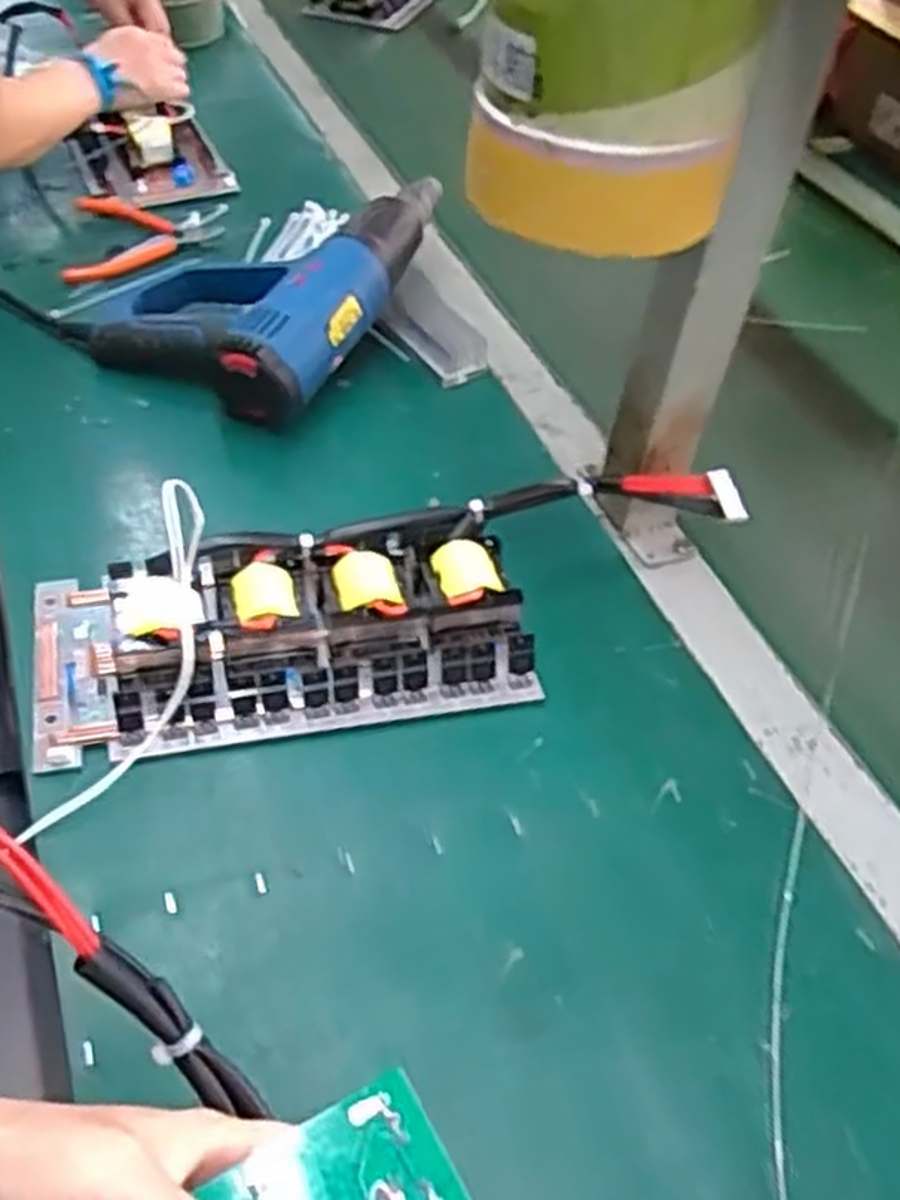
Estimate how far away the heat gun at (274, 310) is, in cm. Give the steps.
Endpoints: (59, 325), (441, 189)
True size ≈ 33.0 cm
Apparent size = √((441 − 59)² + (325 − 189)²) = 405 px
Focal length ≈ 1050 px
Distance = focal length × true size / apparent size = 1050 × 33.0 / 405 = 85.6 cm
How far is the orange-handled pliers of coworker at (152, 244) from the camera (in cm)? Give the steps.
Endpoints: (78, 200), (227, 212)
True size ≈ 13.6 cm
Apparent size = √((227 − 78)² + (212 − 200)²) = 149 px
Distance = focal length × true size / apparent size = 1050 × 13.6 / 149 = 95.8 cm
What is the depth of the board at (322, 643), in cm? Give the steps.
Endpoints: (33, 670), (521, 596)
True size ≈ 29.1 cm
Apparent size = √((521 − 33)² + (670 − 596)²) = 494 px
Distance = focal length × true size / apparent size = 1050 × 29.1 / 494 = 61.9 cm
